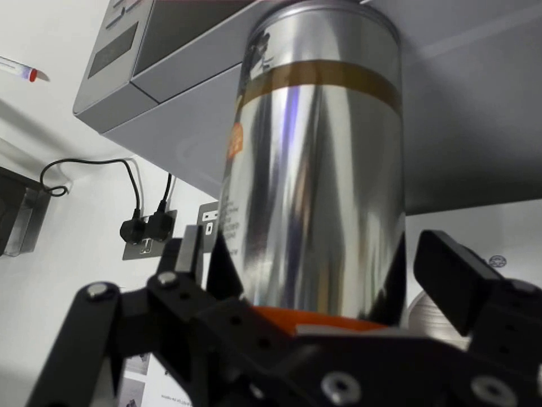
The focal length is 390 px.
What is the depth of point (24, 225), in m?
1.134
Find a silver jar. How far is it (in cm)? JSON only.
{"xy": [320, 164], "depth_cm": 13.6}
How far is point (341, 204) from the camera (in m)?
0.131
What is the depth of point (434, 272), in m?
0.145
